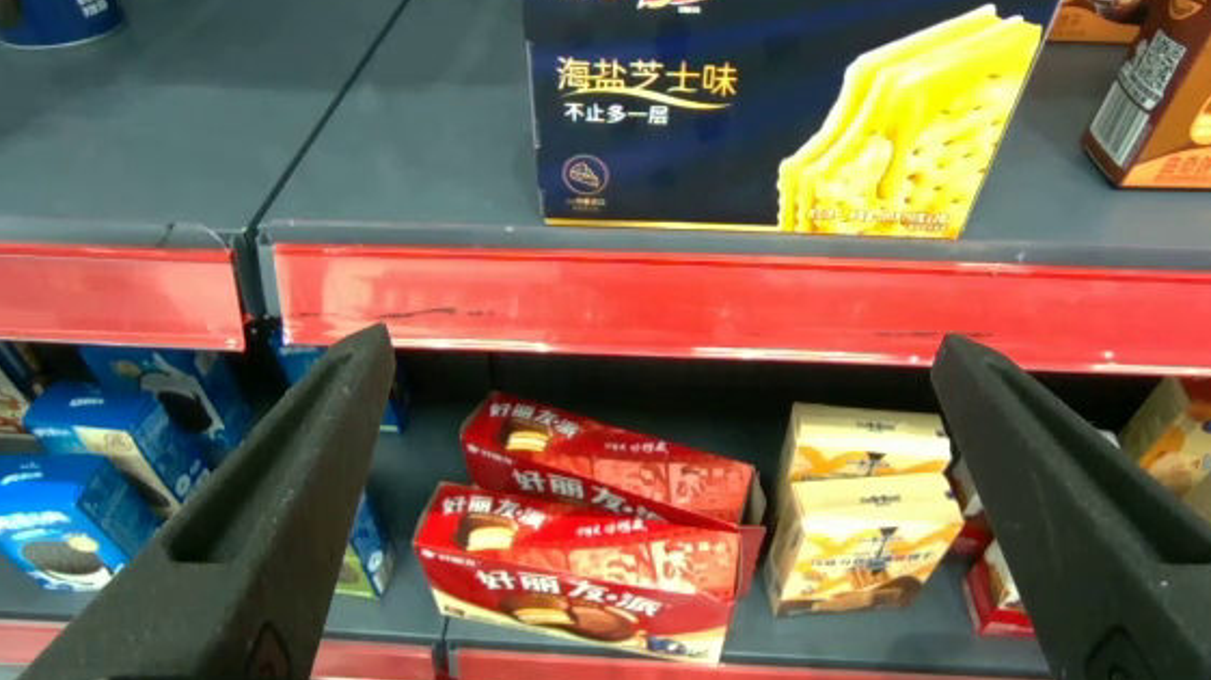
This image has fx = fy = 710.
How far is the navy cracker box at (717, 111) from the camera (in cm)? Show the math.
True span ≈ 15.8 cm
Endpoints: (534, 111), (1011, 111)
Span in pixels = 1011 - 534 = 477 px
Depth = focal length * true span / span in pixels = 710 * 15.8 / 477 = 23.5 cm
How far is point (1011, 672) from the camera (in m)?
0.545
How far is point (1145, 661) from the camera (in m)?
0.074
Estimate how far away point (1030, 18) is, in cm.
21.0
